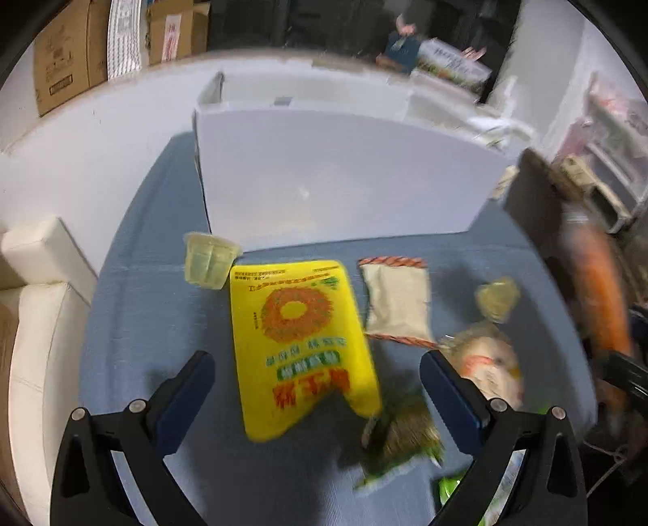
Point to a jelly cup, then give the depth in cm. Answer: column 209, row 261, 15.7 cm
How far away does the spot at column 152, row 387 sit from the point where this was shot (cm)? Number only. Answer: 12.2
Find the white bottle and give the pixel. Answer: White bottle not visible
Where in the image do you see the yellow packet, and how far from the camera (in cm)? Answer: column 300, row 344, 14.1 cm
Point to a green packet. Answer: column 399, row 441
